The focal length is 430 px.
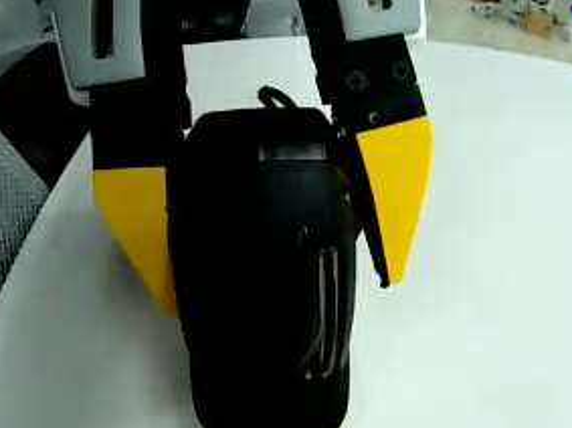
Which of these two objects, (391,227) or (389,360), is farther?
(389,360)

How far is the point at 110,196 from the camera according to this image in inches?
4.29

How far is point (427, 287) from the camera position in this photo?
0.581 feet

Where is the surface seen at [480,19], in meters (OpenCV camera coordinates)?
(1.687, -1.737, 3.207)

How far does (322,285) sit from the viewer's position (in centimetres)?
9.8

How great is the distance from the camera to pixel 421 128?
0.350 ft

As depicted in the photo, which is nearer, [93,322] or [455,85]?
[93,322]

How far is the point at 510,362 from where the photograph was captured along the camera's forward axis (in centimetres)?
14.6

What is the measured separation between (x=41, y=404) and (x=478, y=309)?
0.599 ft

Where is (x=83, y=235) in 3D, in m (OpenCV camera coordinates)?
(-0.105, 0.010, 0.206)

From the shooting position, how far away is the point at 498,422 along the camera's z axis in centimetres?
12.8

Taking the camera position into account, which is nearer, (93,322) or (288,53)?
(93,322)

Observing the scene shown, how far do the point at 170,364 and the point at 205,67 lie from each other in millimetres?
333

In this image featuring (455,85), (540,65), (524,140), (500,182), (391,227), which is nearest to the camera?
(391,227)

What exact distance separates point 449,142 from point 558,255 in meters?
0.108

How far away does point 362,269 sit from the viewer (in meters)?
0.187

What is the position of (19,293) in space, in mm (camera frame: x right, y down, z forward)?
(-129, 36, 176)

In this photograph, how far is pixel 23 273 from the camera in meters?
0.185

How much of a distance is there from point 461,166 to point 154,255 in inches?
7.89

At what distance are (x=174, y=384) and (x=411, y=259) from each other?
116mm

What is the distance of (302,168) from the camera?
0.100 meters

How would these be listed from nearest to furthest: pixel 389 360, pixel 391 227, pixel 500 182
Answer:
pixel 391 227 → pixel 389 360 → pixel 500 182

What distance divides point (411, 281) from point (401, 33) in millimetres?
113
